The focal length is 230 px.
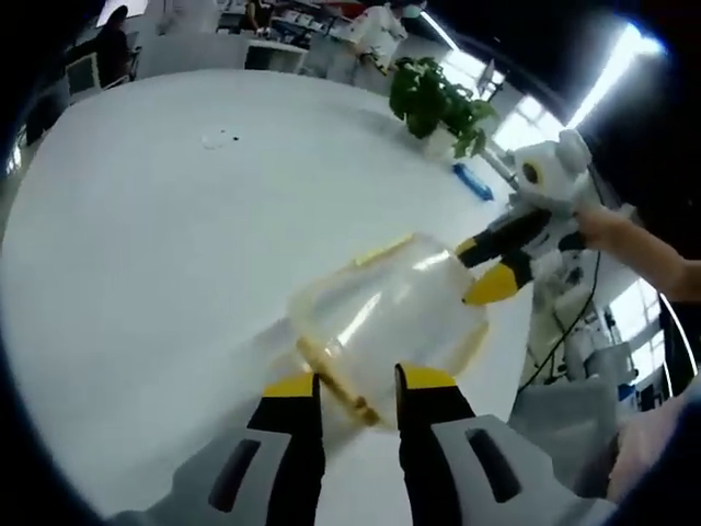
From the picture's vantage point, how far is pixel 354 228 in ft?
0.965

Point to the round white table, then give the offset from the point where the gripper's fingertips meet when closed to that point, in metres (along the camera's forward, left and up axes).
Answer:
(164, 241), offset (0.040, 0.182, 0.072)

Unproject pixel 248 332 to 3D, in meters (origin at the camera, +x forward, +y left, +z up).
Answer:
(0.166, 0.088, -0.055)

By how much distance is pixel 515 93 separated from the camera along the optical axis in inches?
105.75

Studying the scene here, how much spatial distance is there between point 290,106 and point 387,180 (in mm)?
315

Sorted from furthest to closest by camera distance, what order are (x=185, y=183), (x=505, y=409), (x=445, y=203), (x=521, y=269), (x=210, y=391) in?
(x=445, y=203) > (x=505, y=409) > (x=185, y=183) > (x=521, y=269) > (x=210, y=391)

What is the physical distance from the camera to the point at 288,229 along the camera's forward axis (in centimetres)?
24.4

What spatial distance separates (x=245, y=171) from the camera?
0.264 m

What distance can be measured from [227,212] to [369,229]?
0.180m

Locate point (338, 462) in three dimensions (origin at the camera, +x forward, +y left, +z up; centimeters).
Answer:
(13.3, 1.5, -15.7)

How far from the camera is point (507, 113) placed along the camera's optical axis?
2951 mm

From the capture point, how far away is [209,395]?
4.85 inches

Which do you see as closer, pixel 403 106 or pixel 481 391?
pixel 481 391

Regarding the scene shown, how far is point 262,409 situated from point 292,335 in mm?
114

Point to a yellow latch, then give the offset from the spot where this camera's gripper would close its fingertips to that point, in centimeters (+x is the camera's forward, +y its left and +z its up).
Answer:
[334,381], offset (-1.0, 1.0, -1.4)

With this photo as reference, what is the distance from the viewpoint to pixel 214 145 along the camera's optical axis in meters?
0.265

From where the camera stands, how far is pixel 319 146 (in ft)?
1.261

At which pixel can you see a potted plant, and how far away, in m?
(438,99), 0.485 m

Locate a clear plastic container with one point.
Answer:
(383, 323)

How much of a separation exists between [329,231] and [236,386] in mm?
193

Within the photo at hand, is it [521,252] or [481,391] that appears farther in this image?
[481,391]
